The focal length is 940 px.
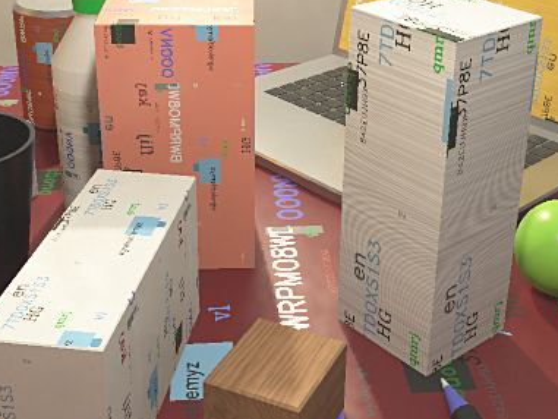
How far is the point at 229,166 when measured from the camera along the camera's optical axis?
603mm

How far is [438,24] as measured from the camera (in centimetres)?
46.9

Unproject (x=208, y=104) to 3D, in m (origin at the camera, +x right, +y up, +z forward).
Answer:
(-0.043, 0.065, 0.582)

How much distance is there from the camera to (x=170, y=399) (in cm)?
52.4

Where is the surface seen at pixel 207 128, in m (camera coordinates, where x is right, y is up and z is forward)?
(-0.045, 0.051, 0.590)

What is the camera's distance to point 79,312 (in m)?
0.430

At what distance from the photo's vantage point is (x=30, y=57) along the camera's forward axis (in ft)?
2.633

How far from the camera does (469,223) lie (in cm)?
51.1

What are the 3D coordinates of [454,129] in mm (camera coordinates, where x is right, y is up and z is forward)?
(89, 40, 470)

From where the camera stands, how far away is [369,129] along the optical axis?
513 millimetres

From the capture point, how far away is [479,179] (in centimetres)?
50.1

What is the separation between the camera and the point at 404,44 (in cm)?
47.2
